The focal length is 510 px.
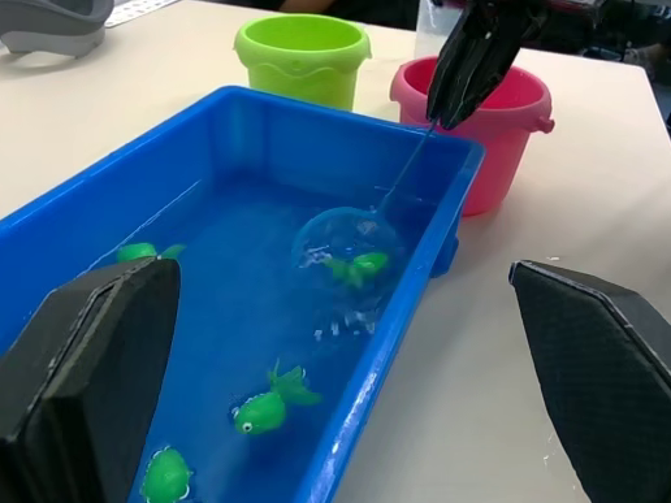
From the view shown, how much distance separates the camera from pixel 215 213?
37.5cm

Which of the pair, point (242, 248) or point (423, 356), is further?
point (242, 248)

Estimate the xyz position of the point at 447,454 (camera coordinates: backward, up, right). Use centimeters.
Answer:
(-24.0, -9.5, 5.2)

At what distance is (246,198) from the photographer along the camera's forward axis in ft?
1.28

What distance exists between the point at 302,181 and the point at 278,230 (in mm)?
43

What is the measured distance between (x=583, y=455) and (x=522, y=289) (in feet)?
0.11

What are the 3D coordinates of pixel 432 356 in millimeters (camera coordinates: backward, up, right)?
(-282, -58, 52)

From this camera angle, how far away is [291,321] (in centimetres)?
28.7

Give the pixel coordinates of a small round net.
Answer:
[346, 268]

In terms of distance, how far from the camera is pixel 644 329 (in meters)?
0.07

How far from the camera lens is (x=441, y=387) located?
267mm

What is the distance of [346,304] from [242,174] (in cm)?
15.0

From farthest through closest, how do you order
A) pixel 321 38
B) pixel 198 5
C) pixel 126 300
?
pixel 198 5, pixel 321 38, pixel 126 300

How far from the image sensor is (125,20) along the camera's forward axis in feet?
2.52

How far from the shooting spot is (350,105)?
1.518 ft

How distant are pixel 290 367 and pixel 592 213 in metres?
0.29

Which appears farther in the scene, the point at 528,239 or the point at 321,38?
the point at 321,38

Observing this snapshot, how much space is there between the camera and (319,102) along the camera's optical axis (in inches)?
16.97
